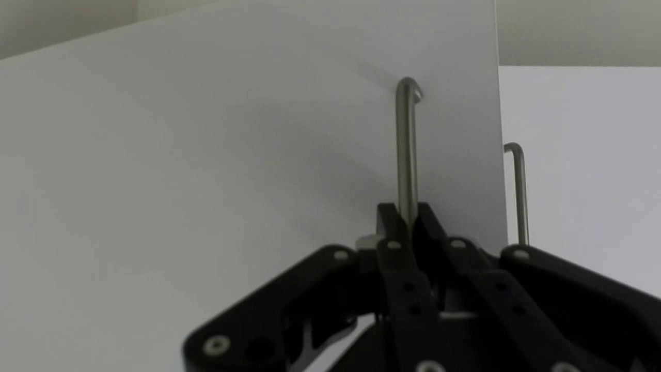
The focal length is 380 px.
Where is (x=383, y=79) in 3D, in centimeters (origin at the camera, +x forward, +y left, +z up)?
(17.5, -2.3, 5.0)

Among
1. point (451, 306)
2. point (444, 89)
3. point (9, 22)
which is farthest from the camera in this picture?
point (9, 22)

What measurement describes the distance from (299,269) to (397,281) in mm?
30

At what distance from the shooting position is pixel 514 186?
0.337m

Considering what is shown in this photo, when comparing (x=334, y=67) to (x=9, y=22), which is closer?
(x=334, y=67)

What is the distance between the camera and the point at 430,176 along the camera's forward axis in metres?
0.173

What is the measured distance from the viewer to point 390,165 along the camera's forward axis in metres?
0.174

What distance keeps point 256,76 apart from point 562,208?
299 millimetres

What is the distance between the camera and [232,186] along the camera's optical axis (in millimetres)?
186

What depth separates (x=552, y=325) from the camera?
0.269ft

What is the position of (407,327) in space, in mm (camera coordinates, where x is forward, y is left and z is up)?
(81, -16, -30)

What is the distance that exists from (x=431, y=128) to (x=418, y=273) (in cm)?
8.8

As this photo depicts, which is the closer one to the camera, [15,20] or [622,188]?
[622,188]

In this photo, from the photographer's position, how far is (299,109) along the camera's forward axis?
0.181 metres

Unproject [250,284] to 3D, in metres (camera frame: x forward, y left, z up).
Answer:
(0.185, 0.041, -0.047)

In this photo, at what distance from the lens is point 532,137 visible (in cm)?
34.5

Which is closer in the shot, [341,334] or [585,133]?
[341,334]

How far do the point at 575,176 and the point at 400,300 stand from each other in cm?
32.5

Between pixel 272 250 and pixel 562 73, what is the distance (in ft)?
1.059

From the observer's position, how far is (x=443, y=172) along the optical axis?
6.78 inches

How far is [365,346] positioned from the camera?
3.40 inches

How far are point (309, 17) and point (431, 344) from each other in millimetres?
155

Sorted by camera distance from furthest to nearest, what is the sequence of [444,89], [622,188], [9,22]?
[9,22] → [622,188] → [444,89]
